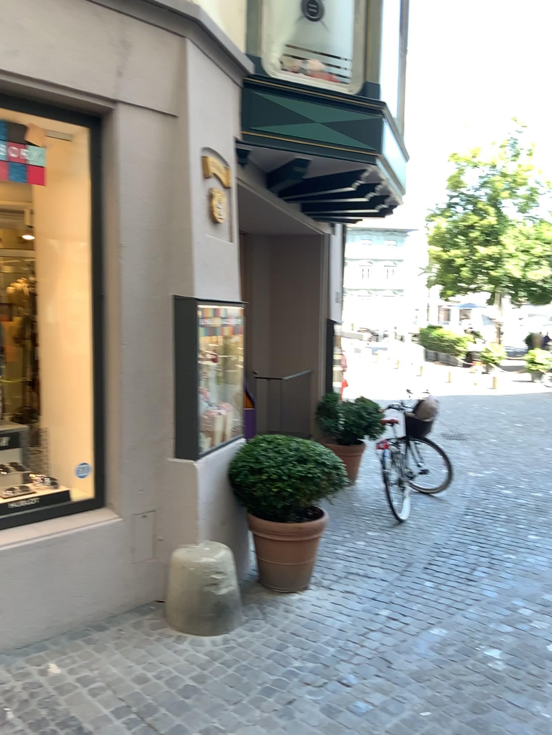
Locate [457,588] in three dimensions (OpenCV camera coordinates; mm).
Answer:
(1205, 1496, 4105)

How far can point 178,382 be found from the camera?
12.0 ft

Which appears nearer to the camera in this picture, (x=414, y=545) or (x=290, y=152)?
(x=290, y=152)

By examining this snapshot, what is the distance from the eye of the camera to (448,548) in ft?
15.7

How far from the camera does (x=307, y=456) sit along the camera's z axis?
401 cm

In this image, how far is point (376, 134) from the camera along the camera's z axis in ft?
16.2

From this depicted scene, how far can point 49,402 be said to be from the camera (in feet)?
13.1

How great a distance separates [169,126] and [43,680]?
2.97 metres

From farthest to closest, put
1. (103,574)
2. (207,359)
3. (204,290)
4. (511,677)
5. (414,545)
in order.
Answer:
(414,545)
(207,359)
(204,290)
(103,574)
(511,677)

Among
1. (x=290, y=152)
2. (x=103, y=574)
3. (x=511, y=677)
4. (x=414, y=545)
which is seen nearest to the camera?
(x=511, y=677)

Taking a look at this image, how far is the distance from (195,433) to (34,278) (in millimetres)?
1446

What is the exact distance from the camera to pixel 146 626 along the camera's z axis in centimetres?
343

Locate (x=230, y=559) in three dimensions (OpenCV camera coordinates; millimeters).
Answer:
(-280, 1157, 3643)

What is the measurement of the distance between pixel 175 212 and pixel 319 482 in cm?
189

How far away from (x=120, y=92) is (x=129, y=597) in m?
2.85

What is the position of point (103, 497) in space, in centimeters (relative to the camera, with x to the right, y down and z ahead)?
(-101, 77, 357)

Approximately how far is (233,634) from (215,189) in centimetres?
269

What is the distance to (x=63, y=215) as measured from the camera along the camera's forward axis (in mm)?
3664

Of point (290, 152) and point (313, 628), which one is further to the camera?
point (290, 152)

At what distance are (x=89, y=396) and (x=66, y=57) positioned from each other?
5.88 ft

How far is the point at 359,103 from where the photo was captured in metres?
4.82

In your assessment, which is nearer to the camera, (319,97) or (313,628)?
(313,628)

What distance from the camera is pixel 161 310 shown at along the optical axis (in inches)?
141
